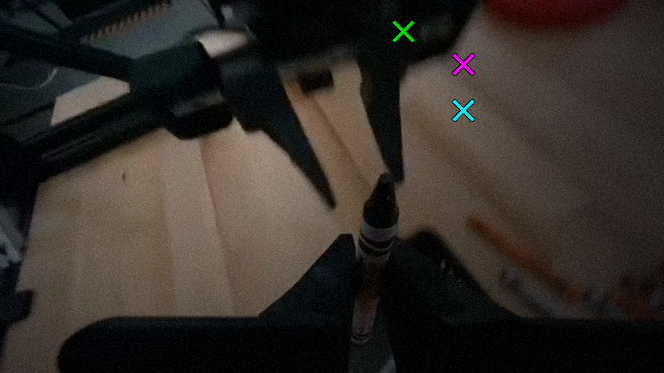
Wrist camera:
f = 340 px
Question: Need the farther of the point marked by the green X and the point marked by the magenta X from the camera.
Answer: point marked by the magenta X

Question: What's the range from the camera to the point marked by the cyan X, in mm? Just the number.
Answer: 319

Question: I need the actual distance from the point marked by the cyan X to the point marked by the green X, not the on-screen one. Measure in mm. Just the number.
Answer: 171

